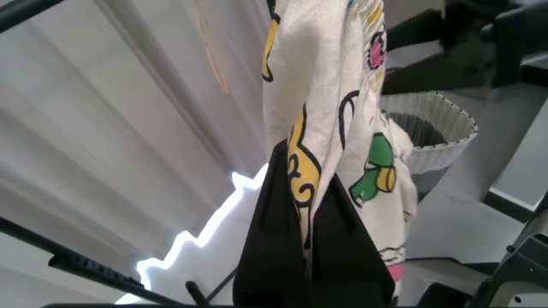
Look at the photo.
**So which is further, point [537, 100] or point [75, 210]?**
Point [537, 100].

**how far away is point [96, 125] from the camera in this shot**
0.887 metres.

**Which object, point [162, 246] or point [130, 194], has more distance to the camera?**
Point [162, 246].

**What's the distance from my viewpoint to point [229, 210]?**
1.400 metres.

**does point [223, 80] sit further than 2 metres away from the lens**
No.

